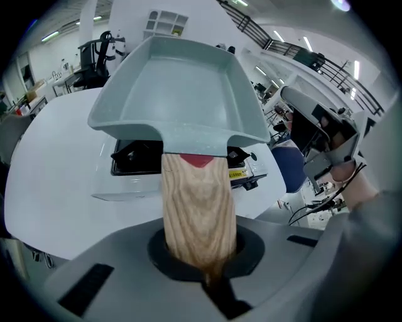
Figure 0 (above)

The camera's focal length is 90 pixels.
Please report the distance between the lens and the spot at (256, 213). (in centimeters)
Close to 24.3 cm.
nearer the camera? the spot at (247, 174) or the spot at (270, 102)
The spot at (247, 174) is closer to the camera.
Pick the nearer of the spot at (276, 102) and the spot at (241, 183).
The spot at (241, 183) is closer to the camera.
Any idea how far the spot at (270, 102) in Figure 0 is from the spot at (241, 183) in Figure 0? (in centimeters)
436.9 cm or so.
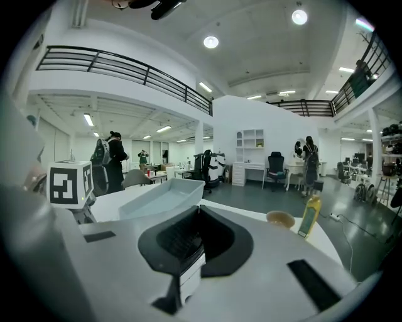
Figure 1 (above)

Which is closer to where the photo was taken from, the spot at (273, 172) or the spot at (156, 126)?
The spot at (273, 172) is in front.
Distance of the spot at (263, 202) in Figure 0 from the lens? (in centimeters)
Its depth is about 27.4 cm.
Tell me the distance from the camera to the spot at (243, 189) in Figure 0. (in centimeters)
It's about 26.5 cm away.
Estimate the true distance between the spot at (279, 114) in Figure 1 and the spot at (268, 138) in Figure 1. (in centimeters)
Somewhere around 95.8 cm.
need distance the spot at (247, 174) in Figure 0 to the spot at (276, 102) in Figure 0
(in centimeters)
Best guess: 440.9 cm.
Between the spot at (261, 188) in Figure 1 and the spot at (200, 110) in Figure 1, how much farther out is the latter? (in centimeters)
Roughly 86.8 cm.
